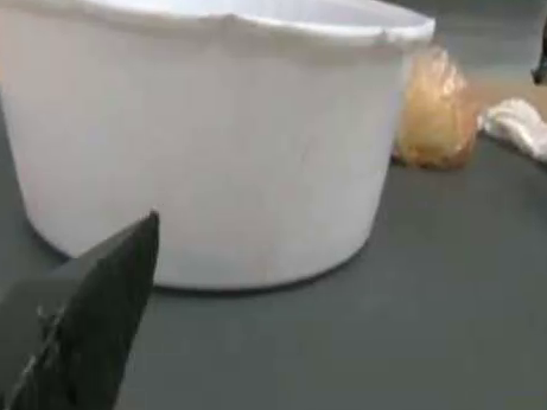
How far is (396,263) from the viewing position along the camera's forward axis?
320mm

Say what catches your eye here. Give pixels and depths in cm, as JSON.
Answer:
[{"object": "bowl", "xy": [204, 119], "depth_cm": 23.1}]

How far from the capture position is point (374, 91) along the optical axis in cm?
26.0

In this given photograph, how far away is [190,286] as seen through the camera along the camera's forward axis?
0.879 feet

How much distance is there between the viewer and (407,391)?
0.223m

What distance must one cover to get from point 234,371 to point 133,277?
0.119 meters

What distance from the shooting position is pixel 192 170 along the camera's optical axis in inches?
9.40

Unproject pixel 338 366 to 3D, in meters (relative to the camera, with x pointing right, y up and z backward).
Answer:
(0.028, -0.050, -0.236)

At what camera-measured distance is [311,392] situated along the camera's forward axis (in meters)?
0.222

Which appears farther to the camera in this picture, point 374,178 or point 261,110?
point 374,178

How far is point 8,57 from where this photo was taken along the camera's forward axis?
24.1 cm

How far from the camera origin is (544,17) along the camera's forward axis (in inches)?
120.80

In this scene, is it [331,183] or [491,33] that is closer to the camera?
[331,183]

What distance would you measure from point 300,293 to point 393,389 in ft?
0.233

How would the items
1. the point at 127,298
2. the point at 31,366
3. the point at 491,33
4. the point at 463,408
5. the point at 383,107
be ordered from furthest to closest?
1. the point at 491,33
2. the point at 383,107
3. the point at 463,408
4. the point at 127,298
5. the point at 31,366

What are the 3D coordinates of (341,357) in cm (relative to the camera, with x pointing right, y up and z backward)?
(3.0, -4.9, -24.3)

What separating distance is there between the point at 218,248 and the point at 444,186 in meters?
0.239

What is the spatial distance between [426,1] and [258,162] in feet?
9.652
